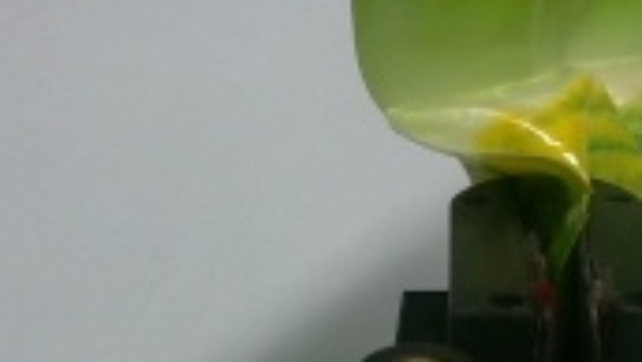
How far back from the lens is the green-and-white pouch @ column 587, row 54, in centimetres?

12.0 cm

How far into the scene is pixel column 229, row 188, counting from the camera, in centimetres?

31.8 cm

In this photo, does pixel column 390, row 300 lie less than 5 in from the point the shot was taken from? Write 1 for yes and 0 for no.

0

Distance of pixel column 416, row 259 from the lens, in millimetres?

290 mm

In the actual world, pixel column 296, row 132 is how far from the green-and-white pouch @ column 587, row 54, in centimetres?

22.3 cm

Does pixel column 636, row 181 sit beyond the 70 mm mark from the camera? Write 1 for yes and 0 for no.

1

